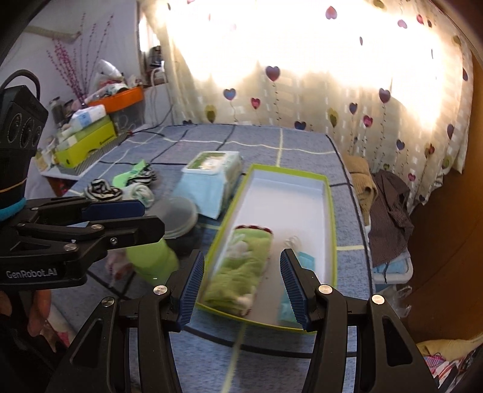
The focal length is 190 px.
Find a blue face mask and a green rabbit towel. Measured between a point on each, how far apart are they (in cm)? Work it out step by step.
Blue face mask: pixel (306, 261), depth: about 20.4 cm
Green rabbit towel: pixel (238, 266), depth: about 20.5 cm
Difference in the image plane: about 8.0 cm
Depth difference = 20.5 - 20.4 = 0.1 cm
Straight-line distance = sqrt(difference in the image plane^2 + depth difference^2) = sqrt(8.0^2 + 0.1^2) = 8.0 cm
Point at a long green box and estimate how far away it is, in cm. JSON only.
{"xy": [281, 206], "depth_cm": 32.2}
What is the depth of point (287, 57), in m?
0.49
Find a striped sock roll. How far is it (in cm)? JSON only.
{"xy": [101, 189], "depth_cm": 25.8}
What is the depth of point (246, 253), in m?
0.21
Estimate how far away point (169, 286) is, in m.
0.08
